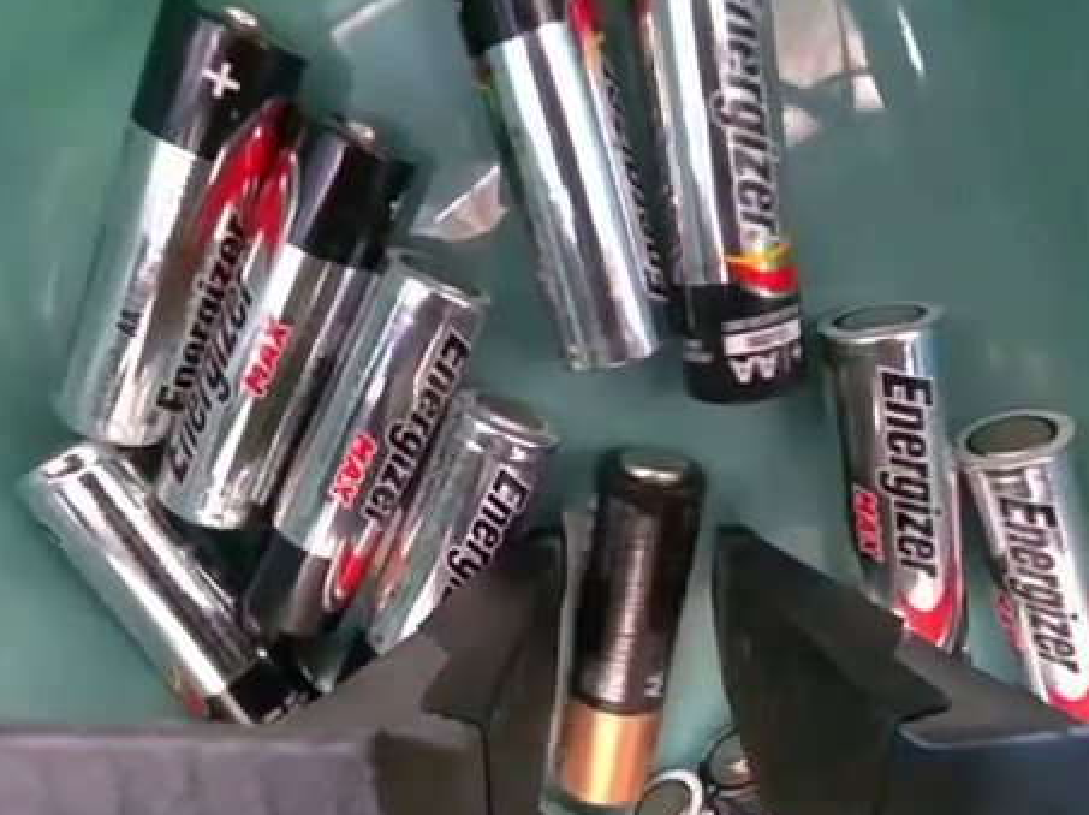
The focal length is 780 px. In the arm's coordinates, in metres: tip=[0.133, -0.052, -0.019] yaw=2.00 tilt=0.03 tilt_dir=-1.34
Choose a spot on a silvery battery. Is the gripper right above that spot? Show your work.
Silvery battery: at (881, 337)
Where the gripper would land: (644, 567)
Gap right in the picture ≈ 0.024 m
Gap up in the picture ≈ 0.036 m
Picture right, in the arm's axes = (cos(yaw), sin(yaw)) = (cos(2.00), sin(2.00)) = (-0.416, 0.909)
Picture up, in the arm's axes = (-sin(yaw), cos(yaw)) = (-0.909, -0.416)
Move = gap right × picture right + gap up × picture up = 0.024 × (-0.416, 0.909) + 0.036 × (-0.909, -0.416) = (-0.043, 0.007) m
New position = tip + move = (0.133, -0.052) + (-0.043, 0.007) = (0.090, -0.045) m
Length of the move = √((-0.043)² + 0.007²) = 0.044 m
Lined up (within 0.02 m)? 0.044 ≥ 0.02, so no
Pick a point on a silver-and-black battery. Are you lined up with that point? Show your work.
Silver-and-black battery: at (335, 183)
Where the gripper would land: (644, 567)
Gap right in the picture ≈ -0.033 m
Gap up in the picture ≈ 0.053 m
Picture right, in the arm's axes = (cos(yaw), sin(yaw)) = (cos(2.00), sin(2.00)) = (-0.416, 0.909)
Picture up, in the arm's axes = (-sin(yaw), cos(yaw)) = (-0.909, -0.416)
Move = gap right × picture right + gap up × picture up = -0.033 × (-0.416, 0.909) + 0.053 × (-0.909, -0.416) = (-0.034, -0.052) m
New position = tip + move = (0.133, -0.052) + (-0.034, -0.052) = (0.099, -0.104) m
Length of the move = √((-0.034)² + (-0.052)²) = 0.062 m
Lined up (within 0.02 m)? 0.062 ≥ 0.02, so no
